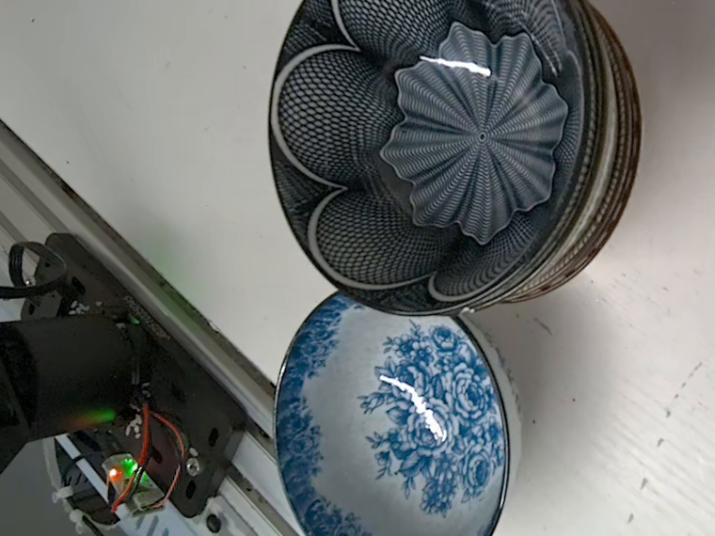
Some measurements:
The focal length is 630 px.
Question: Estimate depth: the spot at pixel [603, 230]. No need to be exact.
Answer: It's about 8 inches away.

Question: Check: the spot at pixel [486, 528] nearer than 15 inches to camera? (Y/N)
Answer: Y.

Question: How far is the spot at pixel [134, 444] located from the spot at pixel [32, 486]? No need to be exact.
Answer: About 5 inches apart.

